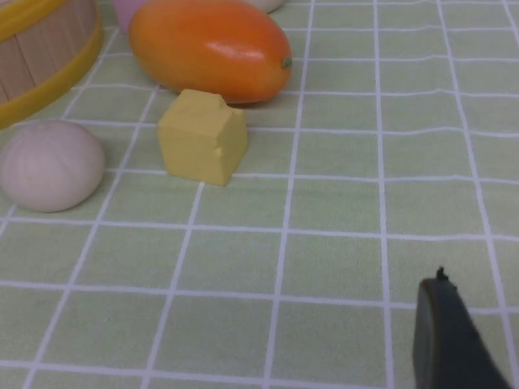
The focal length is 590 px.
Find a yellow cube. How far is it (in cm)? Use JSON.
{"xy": [202, 126], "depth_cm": 30.2}
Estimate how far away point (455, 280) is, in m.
0.266
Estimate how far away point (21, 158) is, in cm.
29.6
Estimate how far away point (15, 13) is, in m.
0.344
